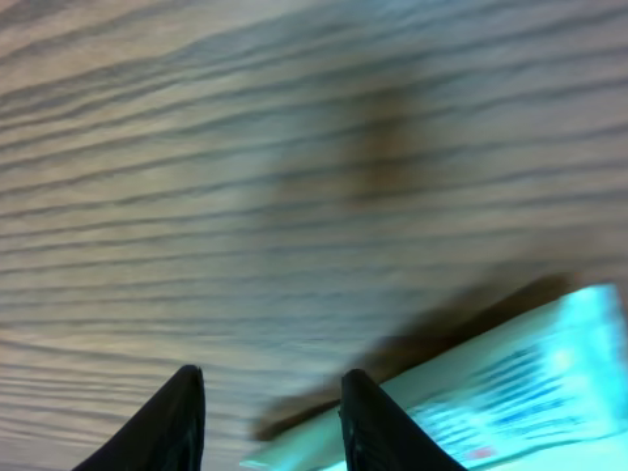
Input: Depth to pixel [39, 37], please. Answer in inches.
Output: ~4.9 in.
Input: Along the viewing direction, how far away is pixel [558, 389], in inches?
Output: ~5.1 in.
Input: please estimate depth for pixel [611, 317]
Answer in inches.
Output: ~5.4 in.
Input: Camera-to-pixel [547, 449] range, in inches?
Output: ~5.4 in.
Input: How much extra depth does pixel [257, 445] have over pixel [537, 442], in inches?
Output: ~1.2 in.
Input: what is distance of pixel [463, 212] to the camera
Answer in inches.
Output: ~5.1 in.
